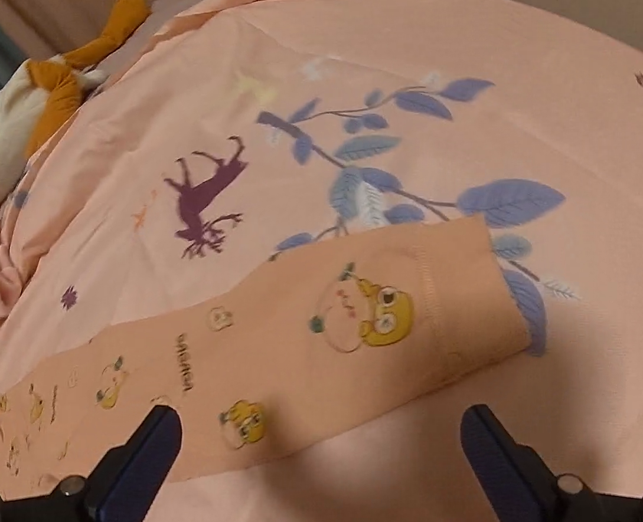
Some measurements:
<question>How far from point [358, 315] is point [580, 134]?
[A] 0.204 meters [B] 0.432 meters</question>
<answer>[A] 0.204 meters</answer>
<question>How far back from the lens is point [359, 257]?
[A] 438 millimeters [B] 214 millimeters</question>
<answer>[B] 214 millimeters</answer>
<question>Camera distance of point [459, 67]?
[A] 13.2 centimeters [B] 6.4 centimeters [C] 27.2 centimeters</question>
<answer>[C] 27.2 centimeters</answer>
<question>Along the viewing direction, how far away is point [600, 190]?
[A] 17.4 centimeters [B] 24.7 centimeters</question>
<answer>[A] 17.4 centimeters</answer>
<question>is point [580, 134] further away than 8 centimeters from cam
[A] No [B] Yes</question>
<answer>[B] Yes</answer>
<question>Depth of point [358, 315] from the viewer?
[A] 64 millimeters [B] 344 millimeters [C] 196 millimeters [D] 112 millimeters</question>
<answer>[C] 196 millimeters</answer>
